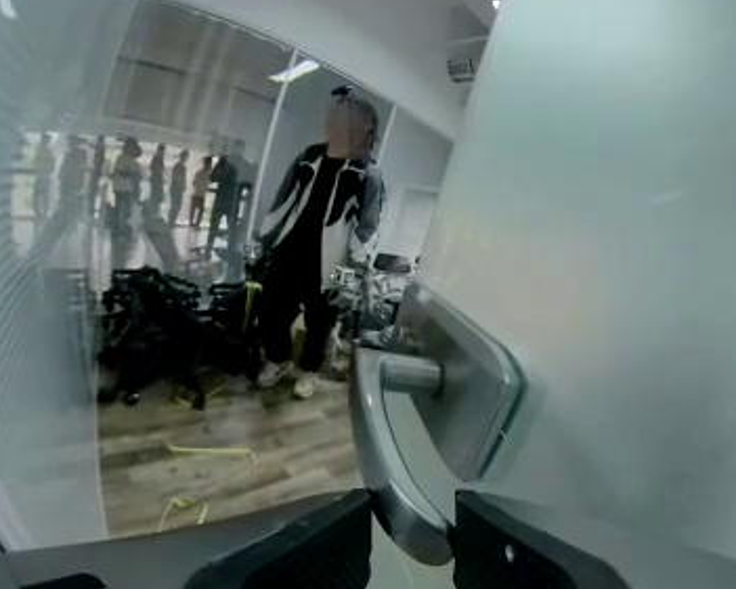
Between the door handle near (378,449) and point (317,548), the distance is 3.9 cm.
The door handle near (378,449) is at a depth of 9.9 cm.
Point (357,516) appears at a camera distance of 8.2 cm.
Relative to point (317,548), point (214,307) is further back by 214.8 cm.
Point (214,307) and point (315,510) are 240.2 cm apart.
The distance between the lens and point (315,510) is 7.6 cm.
